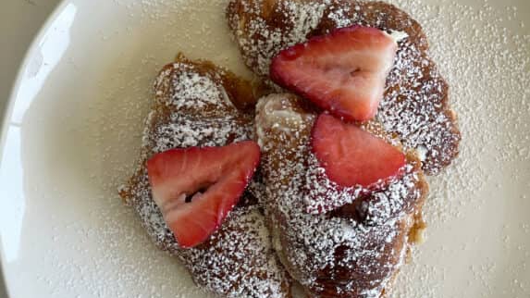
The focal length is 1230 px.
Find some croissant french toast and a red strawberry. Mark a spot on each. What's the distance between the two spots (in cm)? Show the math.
Croissant french toast: at (243, 228), depth ≈ 50.7 cm
Red strawberry: at (338, 70), depth ≈ 49.6 cm
Gap across the image ≈ 7.5 cm
Depth gap = 50.7 - 49.6 = 1.1 cm
Total distance = √(gap across the image² + depth gap²) = √(7.5² + 1.1²) = 7.6 cm
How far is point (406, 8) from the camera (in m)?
0.531
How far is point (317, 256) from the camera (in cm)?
49.3
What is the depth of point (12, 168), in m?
0.513
